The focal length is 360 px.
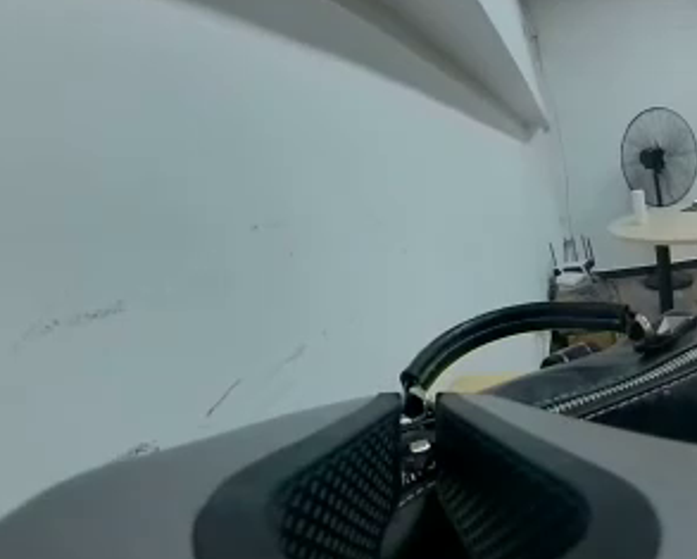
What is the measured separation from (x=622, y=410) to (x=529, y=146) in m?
2.246

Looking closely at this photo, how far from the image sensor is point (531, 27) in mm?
2262

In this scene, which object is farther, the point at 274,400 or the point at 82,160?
the point at 274,400

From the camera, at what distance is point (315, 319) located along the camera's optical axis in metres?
0.384

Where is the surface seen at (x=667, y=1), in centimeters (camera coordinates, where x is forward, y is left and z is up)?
(157.5, -241.7, 210.9)

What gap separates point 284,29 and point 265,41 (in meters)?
0.041

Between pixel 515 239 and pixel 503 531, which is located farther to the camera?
pixel 515 239

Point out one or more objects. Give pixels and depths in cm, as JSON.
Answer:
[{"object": "fan", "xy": [662, 148], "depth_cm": 188.9}]

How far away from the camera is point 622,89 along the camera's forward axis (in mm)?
2000

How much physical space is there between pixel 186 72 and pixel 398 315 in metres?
0.403

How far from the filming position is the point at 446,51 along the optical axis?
2.484 feet

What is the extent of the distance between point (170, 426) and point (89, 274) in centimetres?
12.0

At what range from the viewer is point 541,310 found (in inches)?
7.79

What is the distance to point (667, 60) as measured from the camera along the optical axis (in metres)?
1.730

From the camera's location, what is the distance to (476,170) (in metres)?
0.923

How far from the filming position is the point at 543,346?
163.8 centimetres

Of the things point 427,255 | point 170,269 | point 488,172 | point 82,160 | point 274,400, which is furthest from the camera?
point 488,172

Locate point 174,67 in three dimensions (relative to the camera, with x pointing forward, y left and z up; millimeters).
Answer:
(256, 149, 167)
